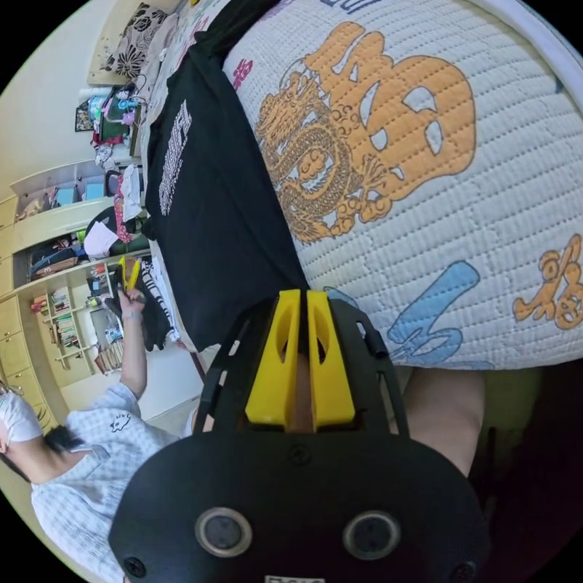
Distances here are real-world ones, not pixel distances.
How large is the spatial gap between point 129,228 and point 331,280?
1.808m

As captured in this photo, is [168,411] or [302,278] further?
[168,411]

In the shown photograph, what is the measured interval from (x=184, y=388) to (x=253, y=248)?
131.35 inches

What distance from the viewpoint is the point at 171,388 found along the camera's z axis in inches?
100.59

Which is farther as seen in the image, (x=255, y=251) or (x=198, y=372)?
(x=198, y=372)

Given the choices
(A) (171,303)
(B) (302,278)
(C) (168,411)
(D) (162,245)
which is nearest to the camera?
(B) (302,278)

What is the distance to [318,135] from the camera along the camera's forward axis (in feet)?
0.412

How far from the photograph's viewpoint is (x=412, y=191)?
9.6 cm

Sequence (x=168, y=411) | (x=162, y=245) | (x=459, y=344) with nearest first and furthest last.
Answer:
1. (x=459, y=344)
2. (x=162, y=245)
3. (x=168, y=411)

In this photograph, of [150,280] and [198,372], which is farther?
[198,372]

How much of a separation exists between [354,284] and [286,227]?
0.082 metres

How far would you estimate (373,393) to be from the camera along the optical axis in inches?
2.45

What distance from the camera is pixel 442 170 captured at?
8.1 cm

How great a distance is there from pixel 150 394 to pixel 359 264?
335.5 centimetres

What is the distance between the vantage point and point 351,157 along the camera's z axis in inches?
4.53

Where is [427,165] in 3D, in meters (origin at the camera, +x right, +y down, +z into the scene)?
(0.074, -0.071, 0.085)

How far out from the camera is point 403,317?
0.124m

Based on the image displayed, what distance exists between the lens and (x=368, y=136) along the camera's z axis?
10.2cm

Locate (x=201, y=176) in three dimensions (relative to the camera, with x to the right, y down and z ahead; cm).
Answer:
(-14.3, -18.1, 27.6)

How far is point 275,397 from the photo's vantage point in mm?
63

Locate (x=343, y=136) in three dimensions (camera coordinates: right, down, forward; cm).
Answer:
(3.4, -10.6, 11.3)

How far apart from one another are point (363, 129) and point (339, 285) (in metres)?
0.111

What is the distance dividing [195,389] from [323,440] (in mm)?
3506
